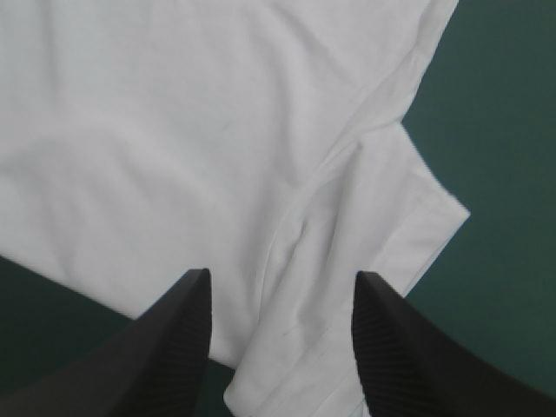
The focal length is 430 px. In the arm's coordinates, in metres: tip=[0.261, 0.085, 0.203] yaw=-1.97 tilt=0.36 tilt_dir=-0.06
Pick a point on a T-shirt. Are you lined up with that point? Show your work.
T-shirt: at (227, 138)
Spot straight below the gripper: (305, 240)
Error right in the image ≈ -0.047 m
Error up in the image ≈ 0.058 m
Image right, in the arm's axes = (cos(yaw), sin(yaw)) = (cos(-1.97), sin(-1.97)) = (-0.389, -0.921)
Image up, in the arm's axes = (-sin(yaw), cos(yaw)) = (0.921, -0.389)
Move = error right · image right + error up · image up = -0.047 · (-0.389, -0.921) + 0.058 · (0.921, -0.389) = (0.072, 0.021) m
Goal = tip + move = (0.261, 0.085) + (0.072, 0.021) = (0.333, 0.106) m
Length of the move = √(0.072² + 0.021²) = 0.075 m
Lined up (within 0.02 m)? 0.075 ≥ 0.02, so no
